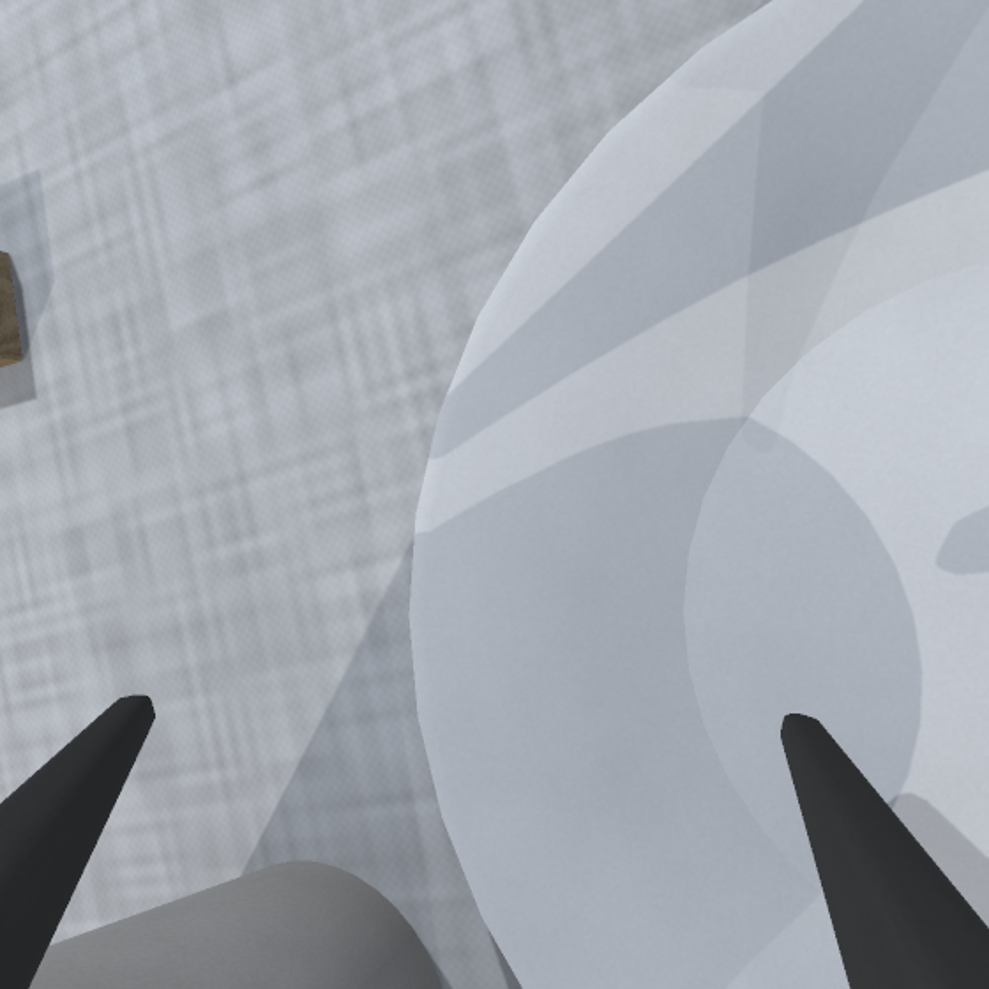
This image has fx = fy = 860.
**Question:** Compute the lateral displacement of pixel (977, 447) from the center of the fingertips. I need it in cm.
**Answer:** 7.6cm right

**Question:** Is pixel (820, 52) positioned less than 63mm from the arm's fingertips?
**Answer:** no

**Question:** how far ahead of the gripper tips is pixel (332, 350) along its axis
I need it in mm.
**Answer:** 78mm

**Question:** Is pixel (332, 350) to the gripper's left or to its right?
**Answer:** left

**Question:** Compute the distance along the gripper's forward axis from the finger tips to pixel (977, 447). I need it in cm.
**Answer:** 2.9cm

